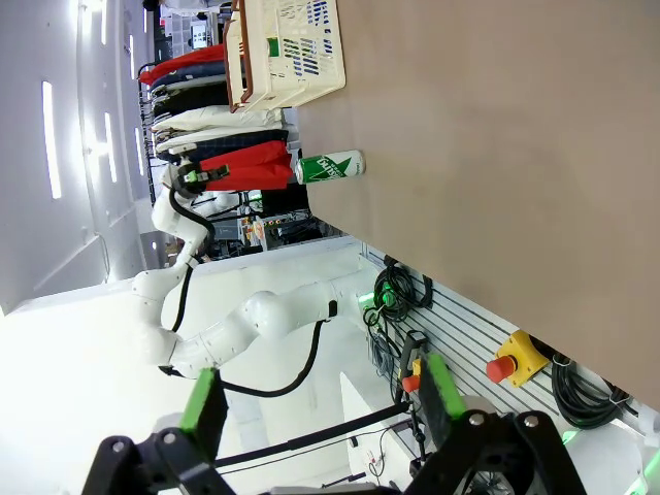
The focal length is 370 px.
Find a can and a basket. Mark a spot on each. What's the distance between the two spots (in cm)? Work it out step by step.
Can: at (344, 164), depth ≈ 71.1 cm
Basket: at (285, 41), depth ≈ 65.1 cm
Gap across the image ≈ 27.4 cm
Depth gap = 71.1 − 65.1 = 6.0 cm
Straight-line distance = √(gap across the image² + depth gap²) = √(27.4² + 6.0²) = 28.0 cm
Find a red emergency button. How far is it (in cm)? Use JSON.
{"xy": [500, 368], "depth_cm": 51.4}
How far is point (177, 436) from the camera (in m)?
0.110
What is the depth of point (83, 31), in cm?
344.6
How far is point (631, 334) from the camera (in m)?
0.255
